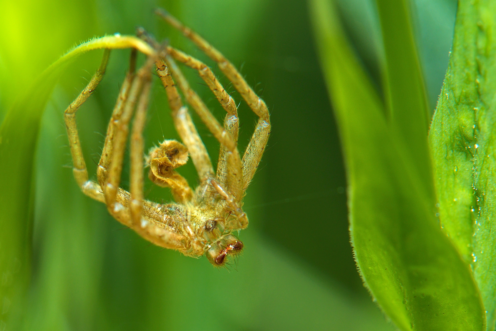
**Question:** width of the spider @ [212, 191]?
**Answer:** About 0.014 meters, judging by the image.

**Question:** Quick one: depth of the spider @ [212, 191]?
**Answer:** 0.040 meters or so.

